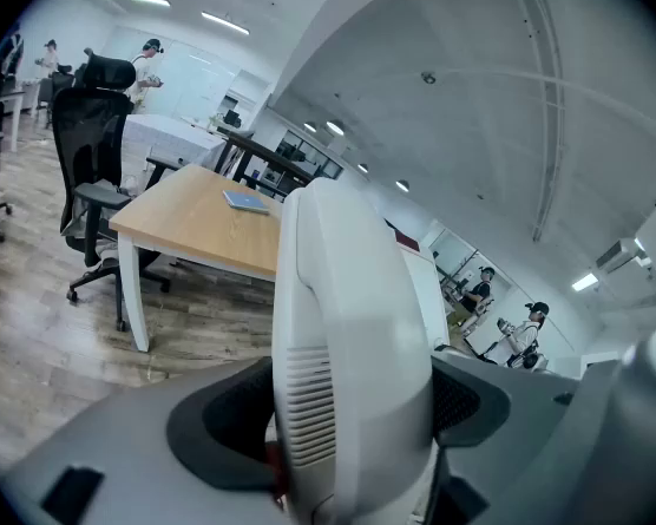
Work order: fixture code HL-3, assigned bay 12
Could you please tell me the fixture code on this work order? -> The fixture code is HL-3.
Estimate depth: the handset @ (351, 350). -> Roughly 2.2 in.
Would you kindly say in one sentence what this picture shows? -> A gripper holds a white, vented device up close in a bright office-like room with a table, a black chair and several people in the background.
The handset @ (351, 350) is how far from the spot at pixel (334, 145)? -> Roughly 281.4 in.
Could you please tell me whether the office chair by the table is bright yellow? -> No, the office chair is black.
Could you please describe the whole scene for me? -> The view is a tilted, wide-angle look at a bright indoor workspace with white walls, ceiling lights and a wood-look floor. A white device with vents is held close to the camera between grey and black gripper parts, with a wooden-topped table and a black office chair behind it. Several people, some wearing dark caps, are in the background on both sides.
